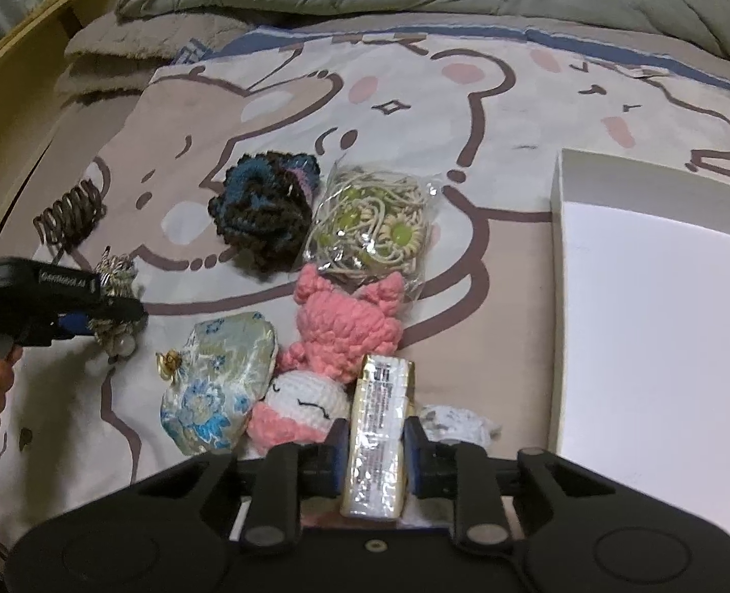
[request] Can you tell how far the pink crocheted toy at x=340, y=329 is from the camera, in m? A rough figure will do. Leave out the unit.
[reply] 0.19
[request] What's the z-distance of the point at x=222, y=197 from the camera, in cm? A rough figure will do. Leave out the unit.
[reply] 26
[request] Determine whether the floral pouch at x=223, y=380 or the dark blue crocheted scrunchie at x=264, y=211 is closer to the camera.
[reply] floral pouch
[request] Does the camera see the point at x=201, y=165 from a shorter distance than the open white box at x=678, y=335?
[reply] no
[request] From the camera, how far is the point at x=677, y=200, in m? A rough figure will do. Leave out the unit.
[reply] 0.20
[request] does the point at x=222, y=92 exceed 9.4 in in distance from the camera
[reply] yes
